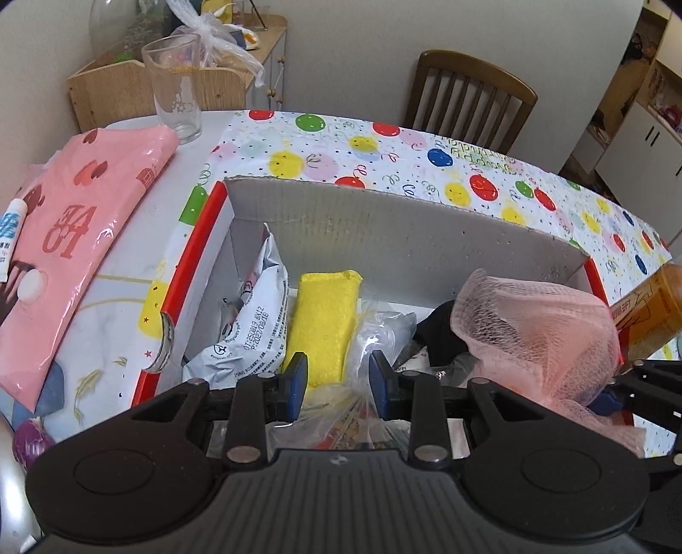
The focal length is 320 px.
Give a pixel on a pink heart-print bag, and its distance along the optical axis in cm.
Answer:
(73,222), 24.7 cm

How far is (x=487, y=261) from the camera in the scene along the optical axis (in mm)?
215

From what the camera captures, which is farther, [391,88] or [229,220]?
[391,88]

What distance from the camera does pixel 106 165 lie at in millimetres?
290

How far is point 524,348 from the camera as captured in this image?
0.461ft

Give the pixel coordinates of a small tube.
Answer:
[9, 230]

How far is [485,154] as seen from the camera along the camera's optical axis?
44.1cm

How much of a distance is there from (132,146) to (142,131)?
2.5 centimetres

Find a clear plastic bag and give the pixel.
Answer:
(375, 337)

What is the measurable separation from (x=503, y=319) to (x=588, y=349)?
0.191ft

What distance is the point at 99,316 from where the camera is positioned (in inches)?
8.58

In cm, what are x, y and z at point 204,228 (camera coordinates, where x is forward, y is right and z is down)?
(15.7, -7.1, -2.9)

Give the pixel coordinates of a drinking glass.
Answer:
(175,85)

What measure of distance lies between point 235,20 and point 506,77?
860mm

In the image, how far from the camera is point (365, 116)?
1028 mm

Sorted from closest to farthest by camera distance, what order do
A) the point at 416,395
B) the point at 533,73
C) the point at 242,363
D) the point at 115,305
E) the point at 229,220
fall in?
1. the point at 416,395
2. the point at 242,363
3. the point at 229,220
4. the point at 115,305
5. the point at 533,73

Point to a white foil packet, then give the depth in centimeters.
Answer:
(252, 315), 16.4 centimeters

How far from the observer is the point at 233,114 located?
40.2cm

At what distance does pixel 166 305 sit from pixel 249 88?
439 millimetres

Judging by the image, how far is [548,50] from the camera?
27.89 inches

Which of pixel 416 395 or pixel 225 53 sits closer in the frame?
pixel 416 395

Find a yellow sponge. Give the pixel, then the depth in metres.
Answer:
[326, 315], 0.192 metres

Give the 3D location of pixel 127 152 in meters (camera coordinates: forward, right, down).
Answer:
(0.295, -0.250, -0.155)
